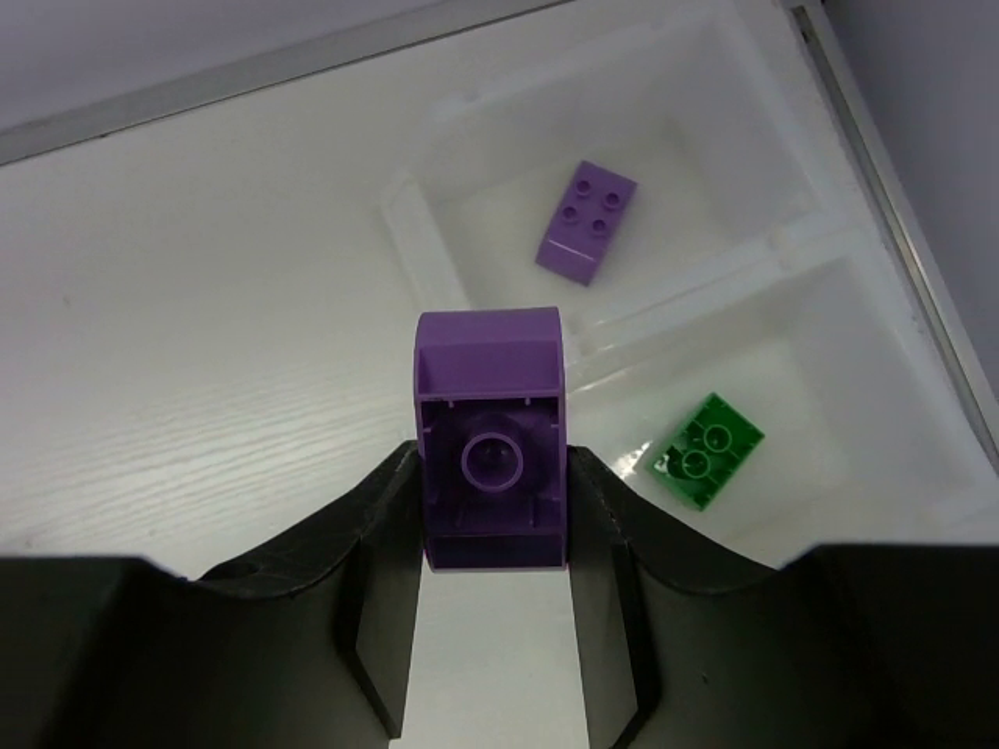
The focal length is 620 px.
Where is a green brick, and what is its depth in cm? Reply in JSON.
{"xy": [707, 453], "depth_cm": 29.0}
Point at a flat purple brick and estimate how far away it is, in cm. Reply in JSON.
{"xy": [589, 222], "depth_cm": 31.3}
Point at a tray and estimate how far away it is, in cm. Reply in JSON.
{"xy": [419, 234], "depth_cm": 29.3}
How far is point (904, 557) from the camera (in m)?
0.034
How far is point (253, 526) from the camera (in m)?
0.312
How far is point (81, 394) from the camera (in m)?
0.327
